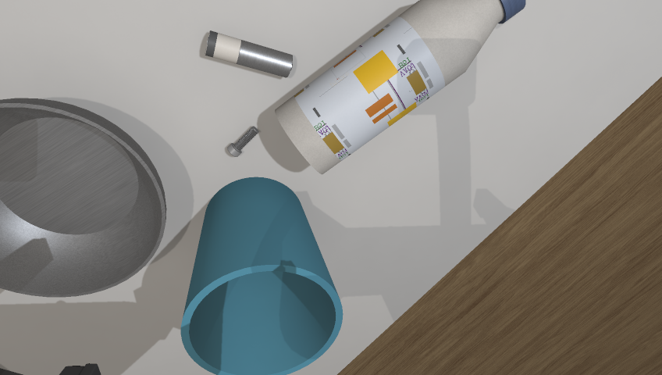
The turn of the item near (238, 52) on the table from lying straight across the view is 19 degrees.
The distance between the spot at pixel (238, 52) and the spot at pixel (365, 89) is 0.08 meters.
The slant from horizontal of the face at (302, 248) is 86 degrees.
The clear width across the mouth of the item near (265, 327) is 0.08 meters.
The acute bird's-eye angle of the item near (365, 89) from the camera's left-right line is 34 degrees.
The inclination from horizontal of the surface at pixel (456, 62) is 17 degrees.
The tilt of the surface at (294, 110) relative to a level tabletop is 65 degrees.
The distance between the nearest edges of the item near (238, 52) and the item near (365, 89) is 0.01 meters.
